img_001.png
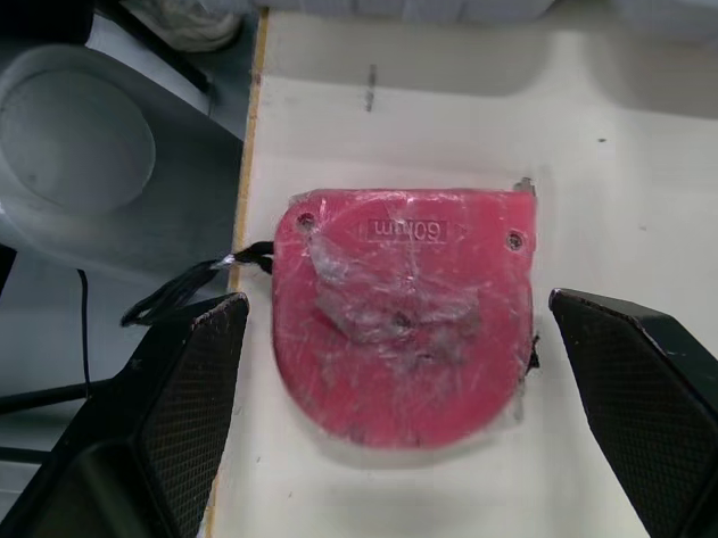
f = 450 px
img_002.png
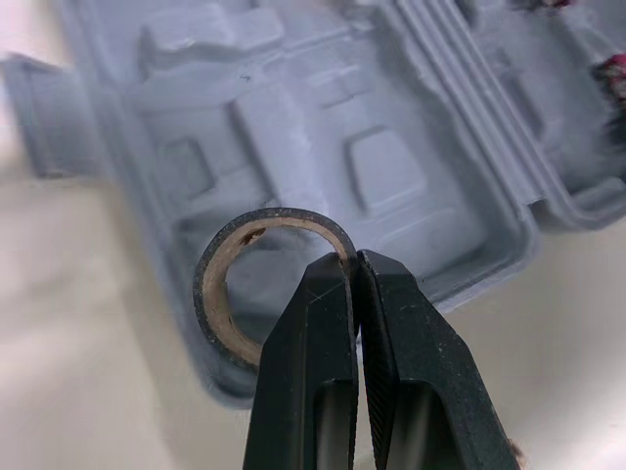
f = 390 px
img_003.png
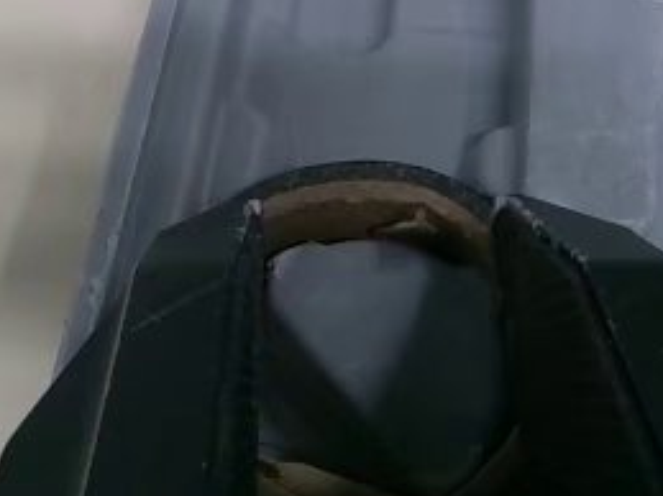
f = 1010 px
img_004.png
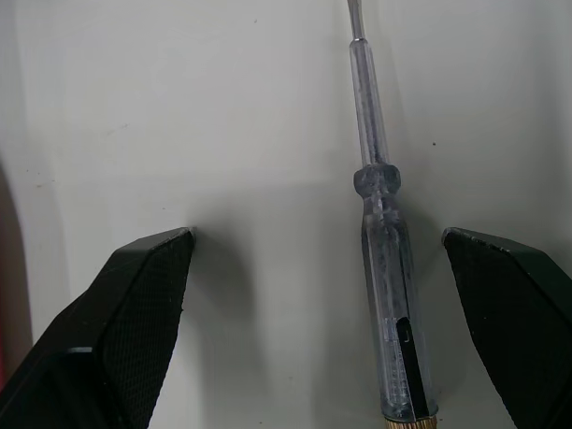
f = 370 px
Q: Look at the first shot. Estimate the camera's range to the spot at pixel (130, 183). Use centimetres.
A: 20.8 cm.
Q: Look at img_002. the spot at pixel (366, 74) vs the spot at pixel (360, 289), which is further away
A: That would be the spot at pixel (366, 74).
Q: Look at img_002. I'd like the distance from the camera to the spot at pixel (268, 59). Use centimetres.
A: Estimated at 14.3 cm.
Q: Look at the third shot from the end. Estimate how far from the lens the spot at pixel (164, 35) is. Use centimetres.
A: The depth is 13.5 cm.
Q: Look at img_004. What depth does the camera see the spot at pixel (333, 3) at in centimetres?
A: Its depth is about 10.8 cm.
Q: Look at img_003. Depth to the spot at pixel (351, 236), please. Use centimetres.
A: Close to 10.9 cm.
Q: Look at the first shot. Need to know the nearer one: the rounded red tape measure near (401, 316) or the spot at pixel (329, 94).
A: Should be the rounded red tape measure near (401, 316).
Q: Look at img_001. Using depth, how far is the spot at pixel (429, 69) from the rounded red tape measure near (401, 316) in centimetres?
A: Best guess: 6.6 cm.
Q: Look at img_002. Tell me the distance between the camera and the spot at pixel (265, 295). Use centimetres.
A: It's roughly 11.9 cm from the lens.
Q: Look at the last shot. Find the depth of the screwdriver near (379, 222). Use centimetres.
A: The depth is 9.0 cm.
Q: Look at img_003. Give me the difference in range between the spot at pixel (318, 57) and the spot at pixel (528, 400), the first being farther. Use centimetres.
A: Close to 2.7 cm.
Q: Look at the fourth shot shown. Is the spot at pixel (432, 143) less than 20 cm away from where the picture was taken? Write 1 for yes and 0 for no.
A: 1
